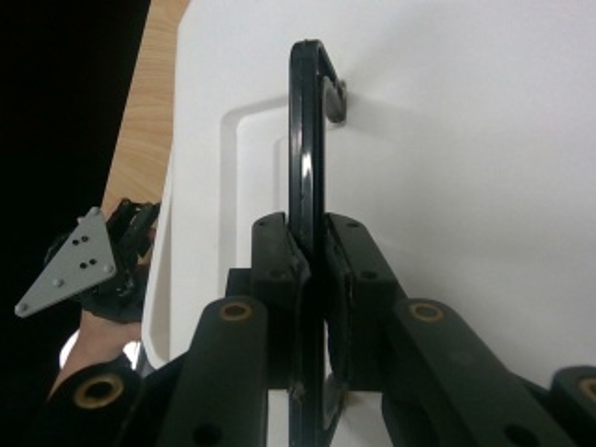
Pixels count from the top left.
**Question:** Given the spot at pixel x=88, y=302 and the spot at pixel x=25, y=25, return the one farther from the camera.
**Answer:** The spot at pixel x=25, y=25.

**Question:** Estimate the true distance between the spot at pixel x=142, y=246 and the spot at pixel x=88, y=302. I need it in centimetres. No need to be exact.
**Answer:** 7 cm.

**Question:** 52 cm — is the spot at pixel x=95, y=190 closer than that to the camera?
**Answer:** No.

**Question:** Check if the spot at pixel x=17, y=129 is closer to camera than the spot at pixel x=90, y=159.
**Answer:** Yes.

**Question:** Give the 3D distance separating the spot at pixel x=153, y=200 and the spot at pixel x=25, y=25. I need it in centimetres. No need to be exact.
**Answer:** 75 cm.

